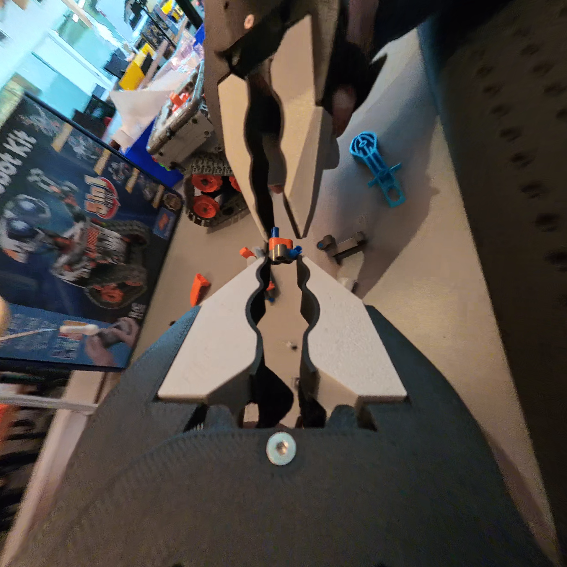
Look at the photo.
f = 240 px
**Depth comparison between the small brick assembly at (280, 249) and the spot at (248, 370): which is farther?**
the small brick assembly at (280, 249)

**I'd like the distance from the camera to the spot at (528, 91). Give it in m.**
about 0.147 m

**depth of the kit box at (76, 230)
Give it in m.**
about 0.326 m

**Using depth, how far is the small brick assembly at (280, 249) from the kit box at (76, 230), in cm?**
about 34.1 cm

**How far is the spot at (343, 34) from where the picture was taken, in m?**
about 0.110 m

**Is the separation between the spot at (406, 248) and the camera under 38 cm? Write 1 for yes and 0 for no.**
1

